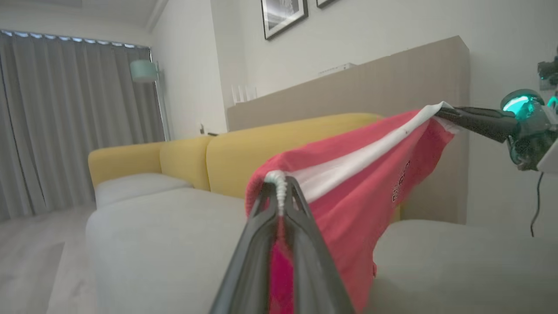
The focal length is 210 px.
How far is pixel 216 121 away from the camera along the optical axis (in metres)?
1.903

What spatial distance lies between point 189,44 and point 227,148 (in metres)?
1.509

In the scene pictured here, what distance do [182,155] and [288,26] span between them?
1.285 m

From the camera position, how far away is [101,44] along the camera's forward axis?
2.693 m

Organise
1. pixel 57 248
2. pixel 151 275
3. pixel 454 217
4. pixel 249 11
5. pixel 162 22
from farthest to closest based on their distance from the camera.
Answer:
pixel 162 22
pixel 249 11
pixel 57 248
pixel 454 217
pixel 151 275

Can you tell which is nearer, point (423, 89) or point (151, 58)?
point (423, 89)

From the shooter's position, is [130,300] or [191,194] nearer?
[130,300]

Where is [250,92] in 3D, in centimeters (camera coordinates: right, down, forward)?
(-24.9, -64.7, 186.7)

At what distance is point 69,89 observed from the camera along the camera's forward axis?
2.489 m

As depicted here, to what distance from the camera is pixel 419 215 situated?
811 mm

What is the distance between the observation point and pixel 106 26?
268.5 centimetres

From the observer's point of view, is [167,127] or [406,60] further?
[167,127]

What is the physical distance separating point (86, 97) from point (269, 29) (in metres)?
2.576

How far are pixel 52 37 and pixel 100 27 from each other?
54.5 centimetres

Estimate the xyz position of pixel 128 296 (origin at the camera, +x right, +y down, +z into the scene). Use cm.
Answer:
(-30.9, 26.7, 42.2)

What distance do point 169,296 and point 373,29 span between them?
1.415m

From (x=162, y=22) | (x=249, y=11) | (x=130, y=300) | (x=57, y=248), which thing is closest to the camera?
(x=130, y=300)

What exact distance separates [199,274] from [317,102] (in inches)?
36.42

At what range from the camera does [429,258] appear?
15.24 inches

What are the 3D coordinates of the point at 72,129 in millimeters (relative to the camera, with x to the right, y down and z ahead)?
(-2545, -456, 2524)

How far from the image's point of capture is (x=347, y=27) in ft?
4.015

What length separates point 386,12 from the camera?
1.060 meters

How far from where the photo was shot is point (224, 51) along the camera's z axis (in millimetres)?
1747
